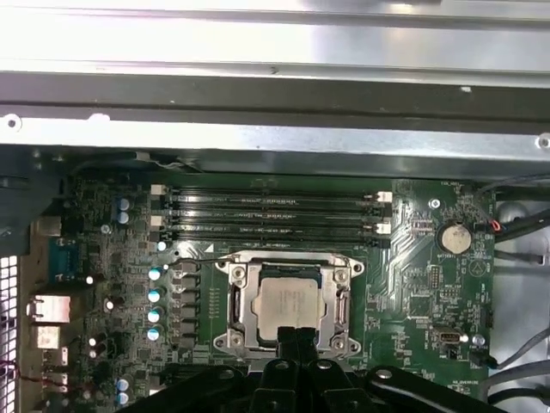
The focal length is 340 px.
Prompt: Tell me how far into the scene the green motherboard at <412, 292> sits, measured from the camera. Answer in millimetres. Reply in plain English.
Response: From where the picture was taken, the green motherboard at <412, 292> is about 237 mm away.

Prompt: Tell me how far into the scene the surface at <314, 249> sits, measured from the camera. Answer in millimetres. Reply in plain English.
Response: From where the picture was taken, the surface at <314, 249> is about 236 mm away.

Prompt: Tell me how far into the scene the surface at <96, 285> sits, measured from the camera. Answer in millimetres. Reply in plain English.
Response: From where the picture was taken, the surface at <96, 285> is about 237 mm away.

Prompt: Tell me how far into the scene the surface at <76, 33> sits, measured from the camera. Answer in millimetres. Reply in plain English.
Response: From where the picture was taken, the surface at <76, 33> is about 259 mm away.

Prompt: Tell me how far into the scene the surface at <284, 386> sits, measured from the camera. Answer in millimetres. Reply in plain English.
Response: From where the picture was taken, the surface at <284, 386> is about 100 mm away.

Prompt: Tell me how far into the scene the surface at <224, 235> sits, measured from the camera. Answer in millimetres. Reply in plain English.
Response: From where the picture was taken, the surface at <224, 235> is about 236 mm away.

